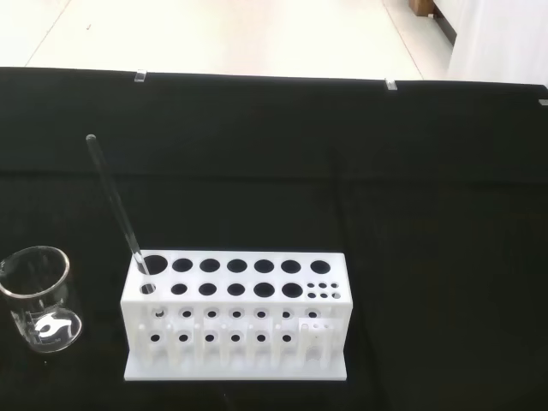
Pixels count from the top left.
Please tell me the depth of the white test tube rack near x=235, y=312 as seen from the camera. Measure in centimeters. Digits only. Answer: 52.7
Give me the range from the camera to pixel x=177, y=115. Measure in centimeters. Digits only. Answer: 92.5
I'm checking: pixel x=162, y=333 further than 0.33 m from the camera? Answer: yes
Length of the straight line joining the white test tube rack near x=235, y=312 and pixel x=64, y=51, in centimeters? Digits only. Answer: 253.3
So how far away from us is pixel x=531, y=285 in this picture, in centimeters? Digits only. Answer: 67.0
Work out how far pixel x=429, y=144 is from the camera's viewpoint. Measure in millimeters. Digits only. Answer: 901
